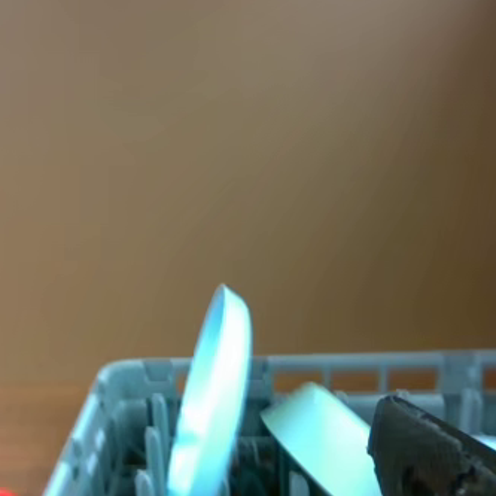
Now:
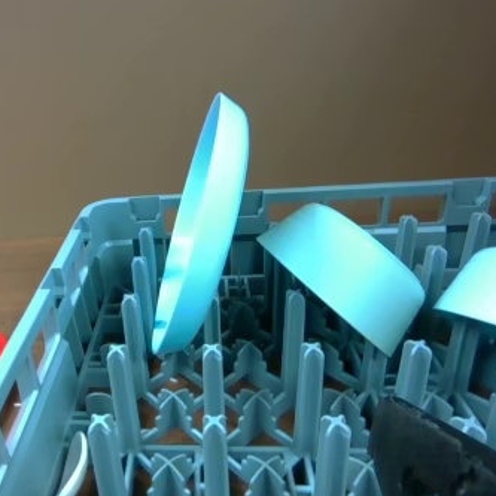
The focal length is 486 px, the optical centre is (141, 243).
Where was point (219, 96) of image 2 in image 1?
[223, 288]
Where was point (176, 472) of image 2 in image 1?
out of view
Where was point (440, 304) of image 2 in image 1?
hidden
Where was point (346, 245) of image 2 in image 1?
[341, 431]
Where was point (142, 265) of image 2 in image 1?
[155, 438]
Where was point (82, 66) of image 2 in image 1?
[104, 233]
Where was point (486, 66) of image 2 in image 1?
[465, 241]
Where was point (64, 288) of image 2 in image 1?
[82, 456]
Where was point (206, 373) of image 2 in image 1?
out of view
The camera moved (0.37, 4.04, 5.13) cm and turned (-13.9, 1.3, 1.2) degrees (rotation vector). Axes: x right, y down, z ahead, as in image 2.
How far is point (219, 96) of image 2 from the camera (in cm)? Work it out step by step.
Same point in image 1: (223, 288)
Lens distortion: small
With the camera's turn undone = (223, 288) rotated by (13.9, -1.3, -1.2) degrees = (212, 168)
Disparity in y = 168 - 96 = 72 px
Pixels from centre = 168 - 243 = -75 px
Depth = (focal length · move down - pixels from centre · move ahead) / disparity = (486 · 4.04 - (-75) · 5.13) / 72 = (1963.44 - (-384.75)) / 72 = 2348.19 / 72 = 32.6 cm
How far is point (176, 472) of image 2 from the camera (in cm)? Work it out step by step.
Same point in image 1: out of view, so can't triangulate
Estimated depth ≈ 26.7 cm
